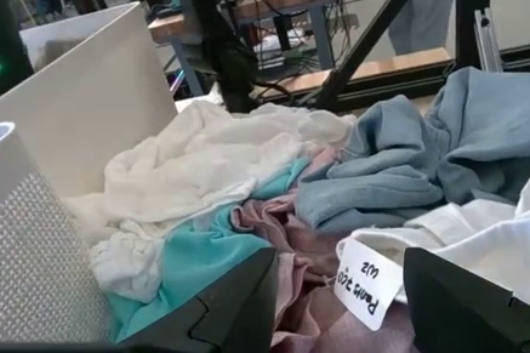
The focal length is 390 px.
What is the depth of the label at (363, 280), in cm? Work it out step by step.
Actual span ≈ 3.4 cm
Endpoints: (349, 309), (378, 253)
Span in pixels = √((378 - 349)² + (309 - 253)²) = 63 px
Distance from the camera = focal length · actual span / span in pixels = 390 · 3.4 / 63 = 21.0 cm
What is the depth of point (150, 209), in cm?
33.1
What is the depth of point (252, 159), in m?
0.350
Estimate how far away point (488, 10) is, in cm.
52.7
